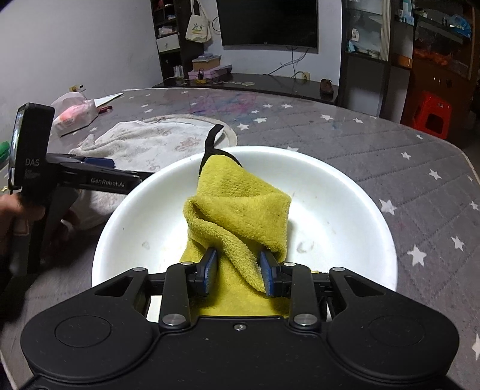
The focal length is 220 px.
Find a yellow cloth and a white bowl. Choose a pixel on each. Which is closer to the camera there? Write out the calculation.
Yellow cloth: pixel (240, 198), depth: about 16.0 cm
White bowl: pixel (345, 210), depth: about 18.1 cm
Comparison: 16.0 < 18.1
Closer to the camera: yellow cloth
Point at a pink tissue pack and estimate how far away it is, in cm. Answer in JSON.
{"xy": [73, 115], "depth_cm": 46.2}
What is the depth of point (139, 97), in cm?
62.6
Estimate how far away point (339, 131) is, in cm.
34.8
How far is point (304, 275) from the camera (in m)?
0.084
